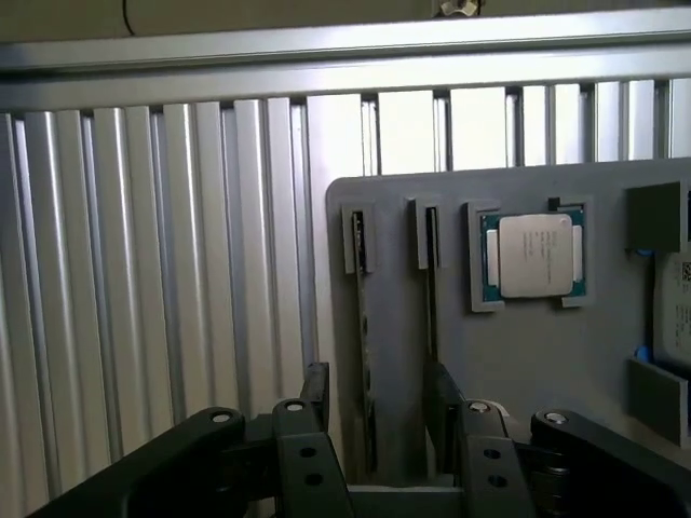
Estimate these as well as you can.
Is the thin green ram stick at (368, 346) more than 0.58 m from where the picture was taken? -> No
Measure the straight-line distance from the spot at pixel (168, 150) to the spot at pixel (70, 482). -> 0.209 m
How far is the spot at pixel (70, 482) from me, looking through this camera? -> 0.255 m
